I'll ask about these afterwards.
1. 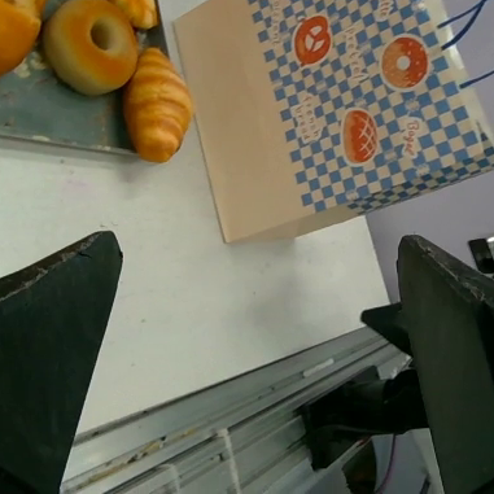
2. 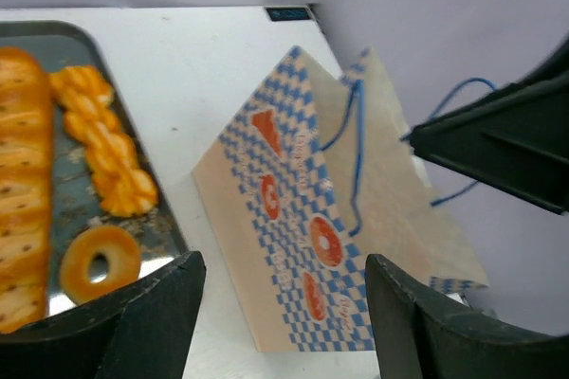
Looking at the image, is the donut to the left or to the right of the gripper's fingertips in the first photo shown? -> left
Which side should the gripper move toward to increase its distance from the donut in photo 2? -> right
